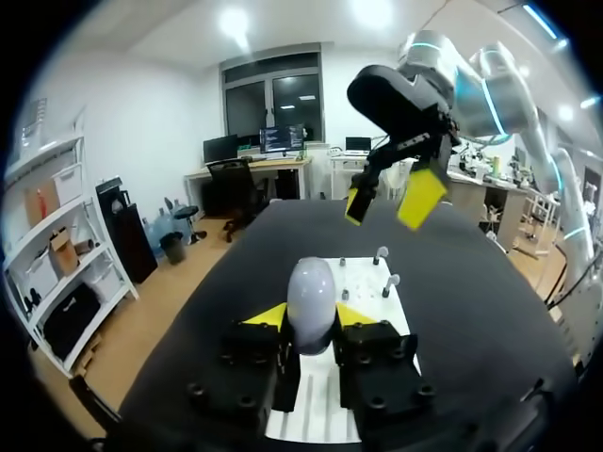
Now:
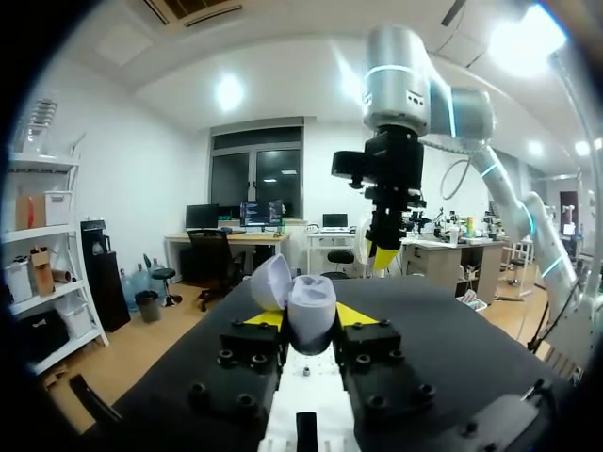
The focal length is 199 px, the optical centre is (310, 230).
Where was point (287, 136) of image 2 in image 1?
[304, 61]
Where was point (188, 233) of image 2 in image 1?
[208, 166]
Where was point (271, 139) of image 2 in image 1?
[287, 66]
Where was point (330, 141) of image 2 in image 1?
[350, 65]
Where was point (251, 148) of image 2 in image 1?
[265, 76]
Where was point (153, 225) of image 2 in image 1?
[170, 167]
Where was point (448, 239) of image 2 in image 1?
[473, 175]
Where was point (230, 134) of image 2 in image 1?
[242, 65]
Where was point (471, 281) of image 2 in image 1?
[493, 222]
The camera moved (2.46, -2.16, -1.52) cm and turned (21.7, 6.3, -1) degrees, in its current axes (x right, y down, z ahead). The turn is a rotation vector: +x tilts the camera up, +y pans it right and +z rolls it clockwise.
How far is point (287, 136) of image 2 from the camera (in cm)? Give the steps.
Match in image 1: (304, 61)
Lens distortion: too large to triangulate
Depth ≈ 288.6 cm
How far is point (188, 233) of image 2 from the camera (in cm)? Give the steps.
Match in image 1: (208, 166)
Lens distortion: too large to triangulate
Depth ≈ 167.1 cm
